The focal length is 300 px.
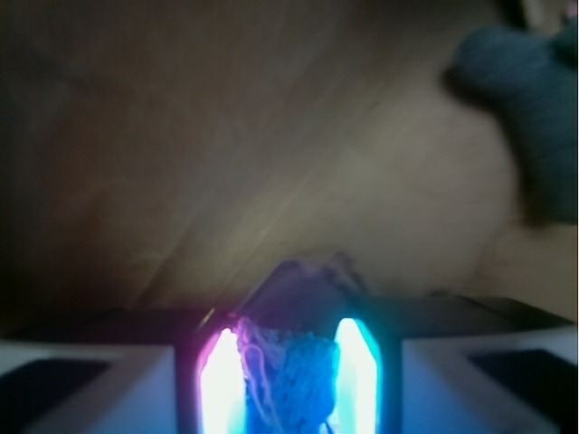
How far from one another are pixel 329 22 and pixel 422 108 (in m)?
0.043

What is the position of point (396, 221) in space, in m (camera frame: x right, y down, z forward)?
(0.041, 0.000, 0.099)

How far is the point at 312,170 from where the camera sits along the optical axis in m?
0.101

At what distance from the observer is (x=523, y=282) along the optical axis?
0.093 m

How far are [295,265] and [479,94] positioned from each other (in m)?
0.086

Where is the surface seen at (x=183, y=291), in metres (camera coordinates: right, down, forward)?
(-0.031, 0.024, 0.102)

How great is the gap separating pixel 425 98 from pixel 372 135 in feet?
0.078

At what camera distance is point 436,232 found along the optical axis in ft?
0.320

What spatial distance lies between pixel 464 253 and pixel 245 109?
0.087 m

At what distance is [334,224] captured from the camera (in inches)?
3.93

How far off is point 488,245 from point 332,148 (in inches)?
2.41

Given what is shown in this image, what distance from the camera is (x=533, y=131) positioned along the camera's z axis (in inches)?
3.56

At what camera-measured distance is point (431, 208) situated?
9.9cm

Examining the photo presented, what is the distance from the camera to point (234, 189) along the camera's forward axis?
0.101 meters

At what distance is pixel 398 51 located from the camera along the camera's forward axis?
10.1cm

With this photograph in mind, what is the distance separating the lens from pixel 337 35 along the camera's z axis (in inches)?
3.80

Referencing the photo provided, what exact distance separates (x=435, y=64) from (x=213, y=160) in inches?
3.35

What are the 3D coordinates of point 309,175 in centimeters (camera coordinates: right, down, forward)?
(1.2, -1.5, 10.1)
